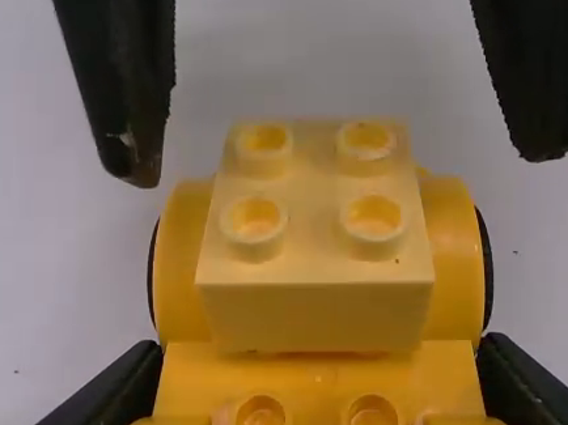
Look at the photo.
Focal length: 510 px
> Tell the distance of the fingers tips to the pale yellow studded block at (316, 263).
3.2 centimetres.
